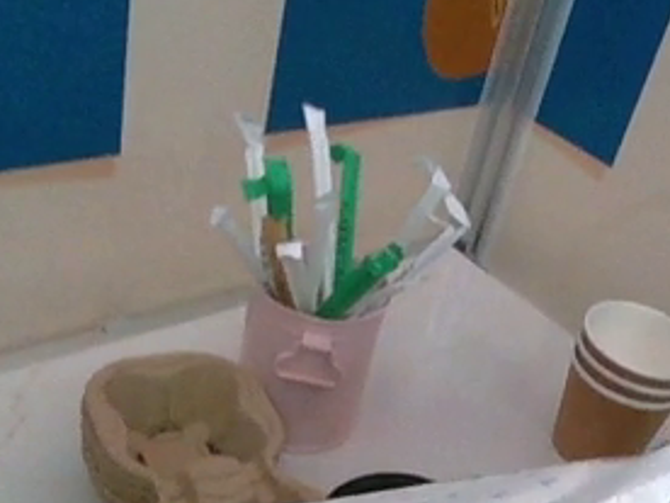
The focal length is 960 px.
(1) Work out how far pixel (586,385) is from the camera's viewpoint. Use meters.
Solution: 0.648 meters
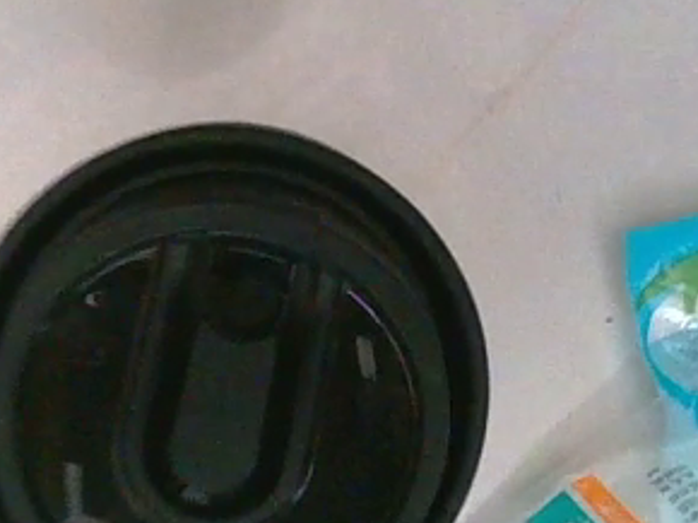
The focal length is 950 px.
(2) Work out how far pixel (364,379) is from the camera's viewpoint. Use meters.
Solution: 0.144 meters
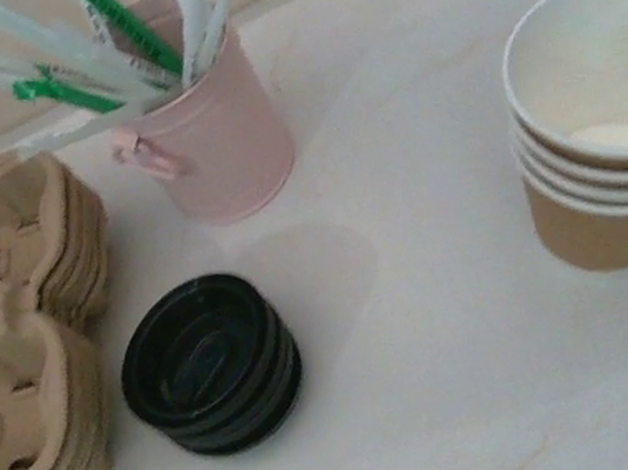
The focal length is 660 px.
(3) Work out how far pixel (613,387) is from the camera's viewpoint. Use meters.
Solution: 0.317 meters
